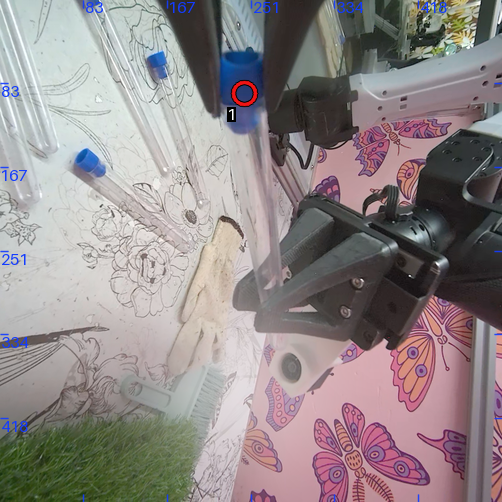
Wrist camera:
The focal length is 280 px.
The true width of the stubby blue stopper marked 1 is 0.012 meters.
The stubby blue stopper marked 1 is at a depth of 0.083 meters.
